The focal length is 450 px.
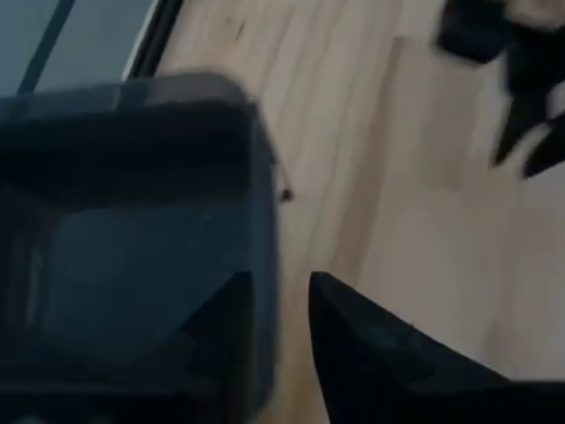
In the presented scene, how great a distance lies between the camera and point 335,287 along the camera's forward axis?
0.316ft

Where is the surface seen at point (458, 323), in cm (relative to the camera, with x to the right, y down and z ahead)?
(14.6, 9.3, 38.5)

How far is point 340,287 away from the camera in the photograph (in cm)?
9.7

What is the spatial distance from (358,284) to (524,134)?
0.177 m

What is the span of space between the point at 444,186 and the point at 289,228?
0.144 m

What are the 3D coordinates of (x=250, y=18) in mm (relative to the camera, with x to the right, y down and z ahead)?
(-36, -209, 488)

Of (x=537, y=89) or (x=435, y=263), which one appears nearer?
(x=537, y=89)

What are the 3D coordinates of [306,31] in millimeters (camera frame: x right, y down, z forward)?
(23, -188, 473)

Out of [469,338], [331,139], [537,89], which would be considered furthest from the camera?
[331,139]

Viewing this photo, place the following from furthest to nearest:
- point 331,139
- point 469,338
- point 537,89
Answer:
point 331,139
point 469,338
point 537,89

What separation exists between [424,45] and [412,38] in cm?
1.3

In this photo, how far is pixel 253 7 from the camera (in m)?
0.491

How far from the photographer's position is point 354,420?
7.8 centimetres

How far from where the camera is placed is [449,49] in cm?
25.5

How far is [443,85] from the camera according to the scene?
437 millimetres

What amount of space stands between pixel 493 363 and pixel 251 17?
16.03 inches

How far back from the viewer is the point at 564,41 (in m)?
0.251

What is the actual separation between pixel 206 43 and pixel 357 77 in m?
0.169

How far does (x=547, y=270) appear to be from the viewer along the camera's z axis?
0.386 meters

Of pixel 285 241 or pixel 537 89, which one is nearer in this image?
pixel 537 89

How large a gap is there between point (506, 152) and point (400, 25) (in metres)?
0.205

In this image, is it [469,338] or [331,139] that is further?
[331,139]

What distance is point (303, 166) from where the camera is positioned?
437 mm
